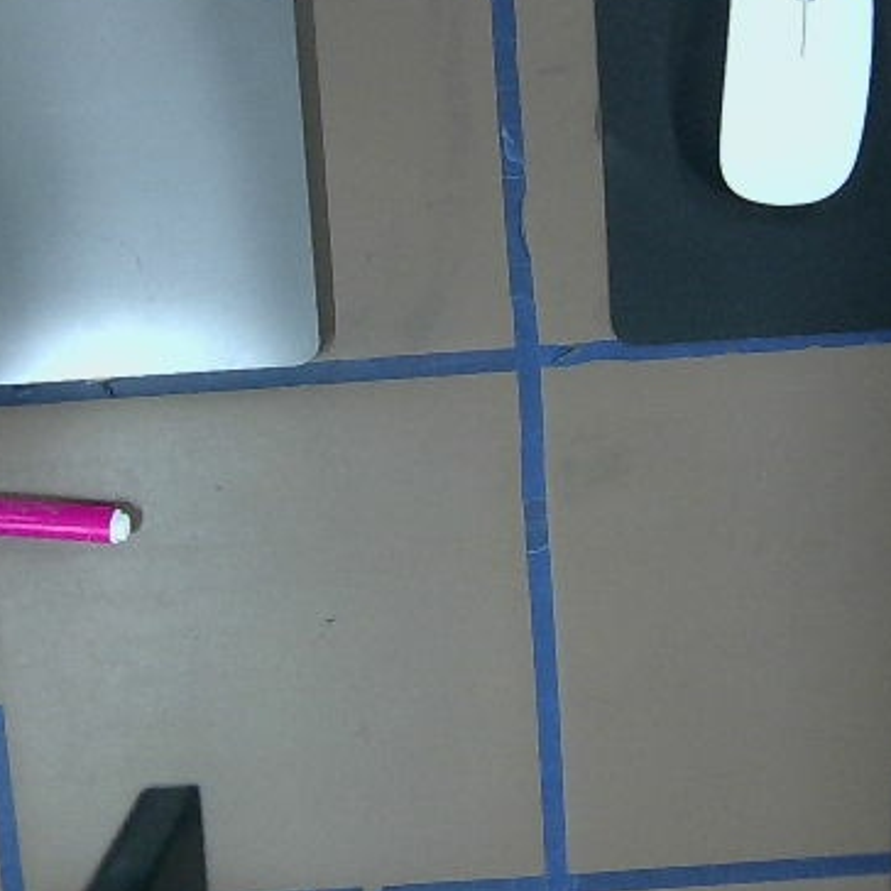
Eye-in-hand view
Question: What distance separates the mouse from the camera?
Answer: 448 mm

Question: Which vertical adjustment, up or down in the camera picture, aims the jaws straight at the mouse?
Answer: Up

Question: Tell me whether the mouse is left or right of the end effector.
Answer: Right

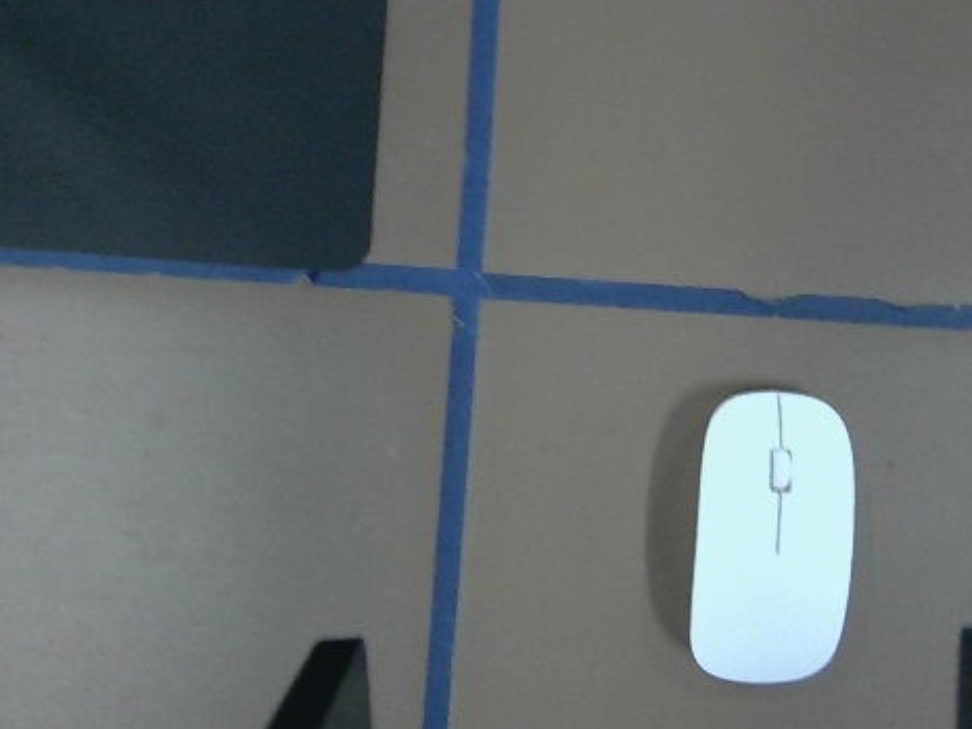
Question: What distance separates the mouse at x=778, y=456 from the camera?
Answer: 347 mm

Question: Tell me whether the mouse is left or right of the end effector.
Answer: Right

